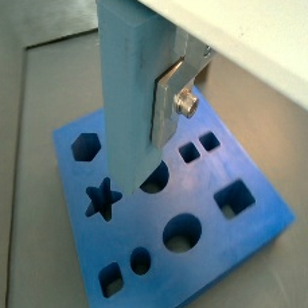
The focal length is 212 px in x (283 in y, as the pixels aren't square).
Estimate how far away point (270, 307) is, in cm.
23.5
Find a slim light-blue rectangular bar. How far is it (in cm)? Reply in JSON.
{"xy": [136, 89], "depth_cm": 10.8}
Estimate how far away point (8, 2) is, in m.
0.494
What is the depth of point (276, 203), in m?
0.239
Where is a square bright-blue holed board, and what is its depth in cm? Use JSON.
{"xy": [252, 221], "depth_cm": 23.1}
